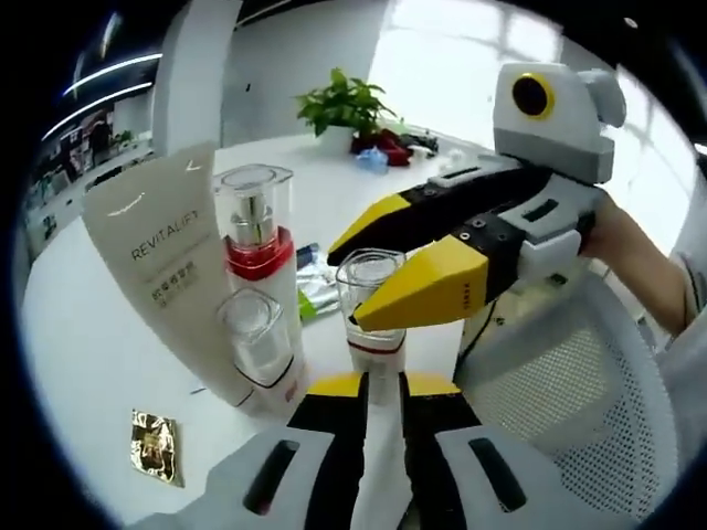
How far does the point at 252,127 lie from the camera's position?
2117 millimetres

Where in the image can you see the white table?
(101, 319)

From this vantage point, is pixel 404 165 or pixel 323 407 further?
pixel 404 165

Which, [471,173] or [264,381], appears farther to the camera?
[471,173]

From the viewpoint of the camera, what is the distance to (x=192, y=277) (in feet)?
0.24

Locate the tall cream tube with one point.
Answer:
(165,277)

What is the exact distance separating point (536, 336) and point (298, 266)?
0.28m

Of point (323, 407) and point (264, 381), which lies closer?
point (323, 407)

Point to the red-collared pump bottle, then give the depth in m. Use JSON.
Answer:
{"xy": [256, 281], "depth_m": 0.106}

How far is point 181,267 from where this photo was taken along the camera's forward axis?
6.6 cm

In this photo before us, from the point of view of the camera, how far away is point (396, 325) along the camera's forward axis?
0.08 metres

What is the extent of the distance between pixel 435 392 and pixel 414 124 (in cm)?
220.8

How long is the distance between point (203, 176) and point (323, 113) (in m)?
0.85

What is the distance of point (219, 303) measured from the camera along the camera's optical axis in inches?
3.51

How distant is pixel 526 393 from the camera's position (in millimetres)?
151

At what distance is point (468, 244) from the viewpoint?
7.7cm

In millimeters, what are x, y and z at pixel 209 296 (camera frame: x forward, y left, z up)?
(83, 73, -11)

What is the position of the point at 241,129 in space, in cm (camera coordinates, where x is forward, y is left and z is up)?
(214.8, 167.7, 176.9)

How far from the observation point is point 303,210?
42.3cm

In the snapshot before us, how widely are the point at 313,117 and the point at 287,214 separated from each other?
1.934 ft
